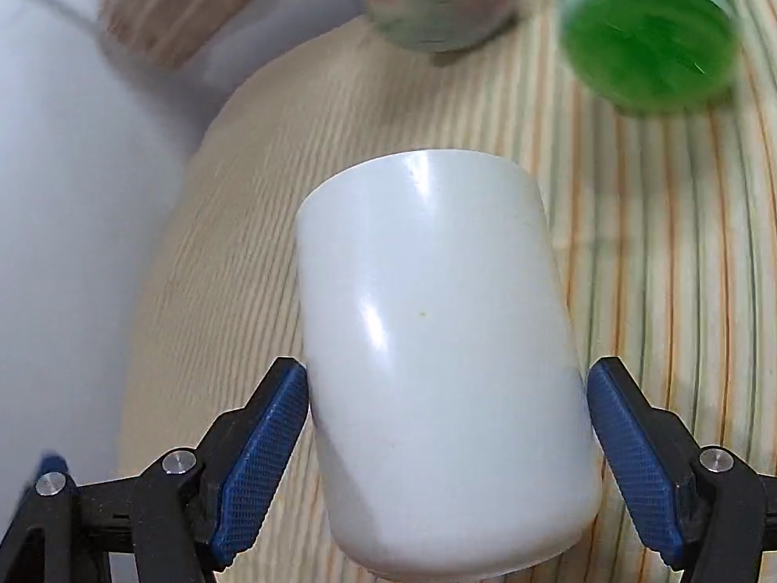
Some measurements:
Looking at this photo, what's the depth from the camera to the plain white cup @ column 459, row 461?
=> 8.9 cm
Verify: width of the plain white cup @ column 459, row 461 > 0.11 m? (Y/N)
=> N
